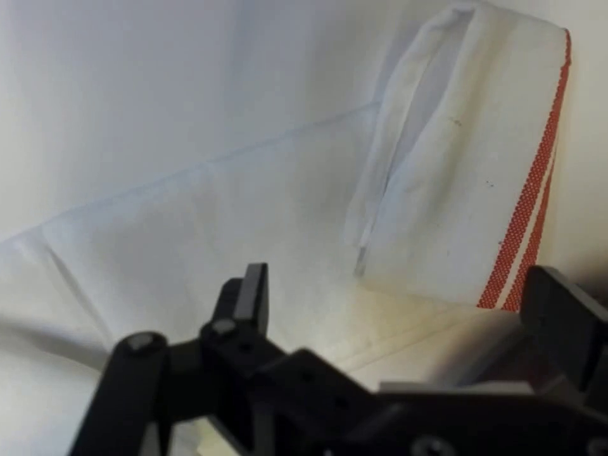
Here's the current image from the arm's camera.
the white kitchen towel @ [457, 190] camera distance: 247 mm
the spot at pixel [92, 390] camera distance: 235 mm
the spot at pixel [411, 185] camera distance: 238 mm
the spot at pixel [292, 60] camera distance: 206 mm
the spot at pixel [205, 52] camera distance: 196 mm
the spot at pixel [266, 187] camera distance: 223 mm
